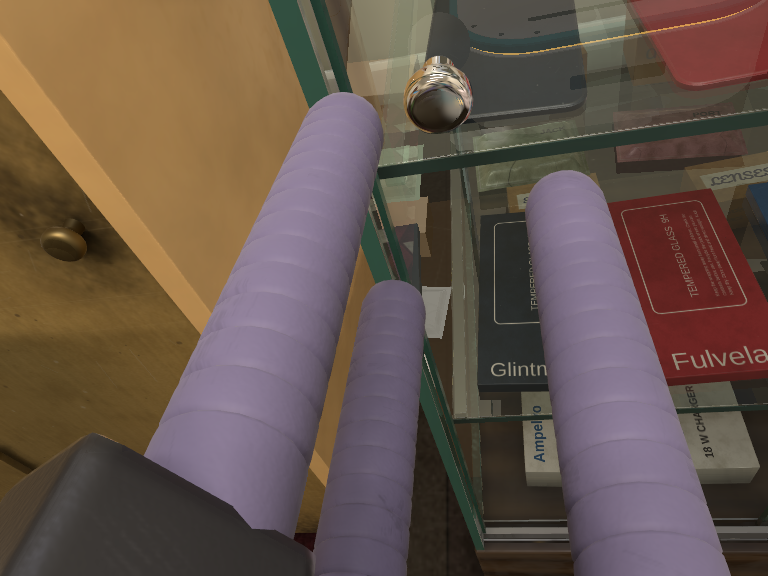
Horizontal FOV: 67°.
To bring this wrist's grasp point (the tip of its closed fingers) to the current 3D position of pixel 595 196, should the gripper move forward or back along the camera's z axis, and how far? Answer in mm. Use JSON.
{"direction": "back", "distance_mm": 23}

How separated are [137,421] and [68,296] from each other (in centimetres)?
17.5

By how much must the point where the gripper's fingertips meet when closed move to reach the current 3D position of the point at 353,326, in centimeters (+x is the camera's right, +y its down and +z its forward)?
(-4.6, 6.3, 50.9)

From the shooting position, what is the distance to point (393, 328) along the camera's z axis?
135mm

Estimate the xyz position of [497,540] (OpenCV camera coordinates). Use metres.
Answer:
(0.113, 0.252, 0.580)

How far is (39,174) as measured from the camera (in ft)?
0.938

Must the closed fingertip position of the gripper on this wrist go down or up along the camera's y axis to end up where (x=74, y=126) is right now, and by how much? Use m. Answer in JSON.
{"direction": "up", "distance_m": 0.050}

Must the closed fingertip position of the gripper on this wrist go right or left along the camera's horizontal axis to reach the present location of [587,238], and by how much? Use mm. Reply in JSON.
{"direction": "right", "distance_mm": 25}

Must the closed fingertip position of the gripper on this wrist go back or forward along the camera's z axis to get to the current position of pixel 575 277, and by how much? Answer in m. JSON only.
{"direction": "back", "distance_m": 0.042}

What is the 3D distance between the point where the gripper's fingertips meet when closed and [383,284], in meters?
0.024

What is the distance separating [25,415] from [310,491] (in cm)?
27.5

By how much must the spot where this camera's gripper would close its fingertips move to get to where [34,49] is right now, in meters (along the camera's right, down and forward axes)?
(-0.152, -0.076, 0.094)

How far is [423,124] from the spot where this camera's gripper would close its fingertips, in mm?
57

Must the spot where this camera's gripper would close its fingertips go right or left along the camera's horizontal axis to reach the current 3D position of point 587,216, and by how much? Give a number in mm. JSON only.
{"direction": "right", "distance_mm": 26}

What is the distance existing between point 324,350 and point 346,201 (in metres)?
0.029

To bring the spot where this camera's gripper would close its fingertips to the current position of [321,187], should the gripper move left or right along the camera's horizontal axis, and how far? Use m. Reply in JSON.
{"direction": "left", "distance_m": 0.022}

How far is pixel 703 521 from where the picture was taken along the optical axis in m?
0.066

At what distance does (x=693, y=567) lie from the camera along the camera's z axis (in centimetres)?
6.1

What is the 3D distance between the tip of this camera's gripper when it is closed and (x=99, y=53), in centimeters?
21.6

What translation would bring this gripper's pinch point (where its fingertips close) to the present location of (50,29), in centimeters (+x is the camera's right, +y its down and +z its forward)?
(-15.1, -8.8, 10.4)
